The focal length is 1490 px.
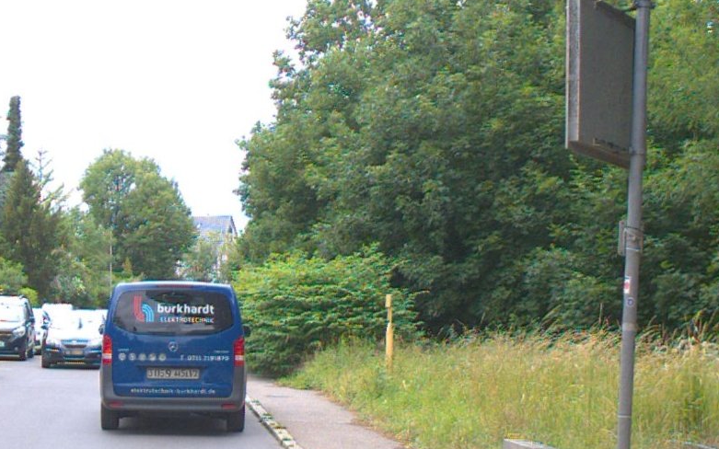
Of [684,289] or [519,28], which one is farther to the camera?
[519,28]

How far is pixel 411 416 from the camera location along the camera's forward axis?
18.2 m

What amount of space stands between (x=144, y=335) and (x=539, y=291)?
1638cm

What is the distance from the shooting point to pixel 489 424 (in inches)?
611

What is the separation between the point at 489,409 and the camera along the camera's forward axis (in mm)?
15567

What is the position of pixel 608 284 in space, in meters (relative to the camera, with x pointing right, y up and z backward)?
(4.82, -1.14, -29.83)

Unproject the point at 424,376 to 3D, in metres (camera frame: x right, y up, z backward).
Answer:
(0.95, -2.15, -22.17)

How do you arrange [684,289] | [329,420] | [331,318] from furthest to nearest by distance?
[331,318] > [684,289] > [329,420]

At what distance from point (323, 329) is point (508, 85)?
877cm

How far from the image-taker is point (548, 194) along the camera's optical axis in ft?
108

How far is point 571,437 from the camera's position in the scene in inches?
540

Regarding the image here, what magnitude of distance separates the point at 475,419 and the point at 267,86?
173ft

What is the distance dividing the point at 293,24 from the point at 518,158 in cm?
3622

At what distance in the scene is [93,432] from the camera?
60.3 ft

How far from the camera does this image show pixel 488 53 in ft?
110

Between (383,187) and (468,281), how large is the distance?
2.94 metres

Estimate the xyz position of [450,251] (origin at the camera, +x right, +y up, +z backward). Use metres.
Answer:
(2.18, -0.63, -36.60)

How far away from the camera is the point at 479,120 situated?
115 ft

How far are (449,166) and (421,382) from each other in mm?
13191

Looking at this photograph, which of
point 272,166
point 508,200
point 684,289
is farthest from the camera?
point 272,166

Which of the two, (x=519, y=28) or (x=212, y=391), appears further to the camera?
(x=519, y=28)

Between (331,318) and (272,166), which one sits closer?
(331,318)

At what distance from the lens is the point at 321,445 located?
54.6 ft
